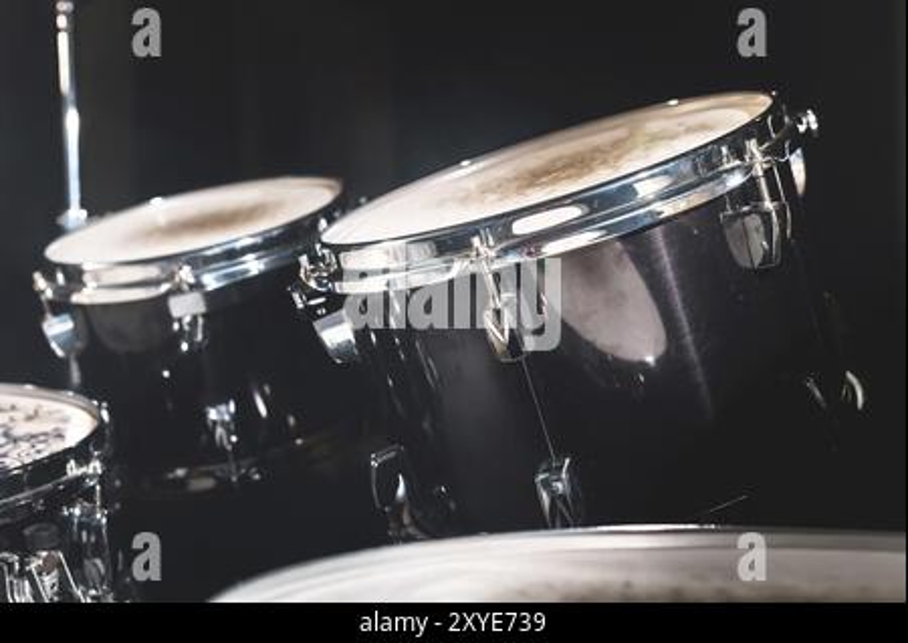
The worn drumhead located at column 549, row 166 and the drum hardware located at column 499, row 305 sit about 0.19 meters from each other.
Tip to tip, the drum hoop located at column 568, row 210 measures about 0.32 meters.
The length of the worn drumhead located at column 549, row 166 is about 0.34 meters.
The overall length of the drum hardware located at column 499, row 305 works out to 0.08 meters.
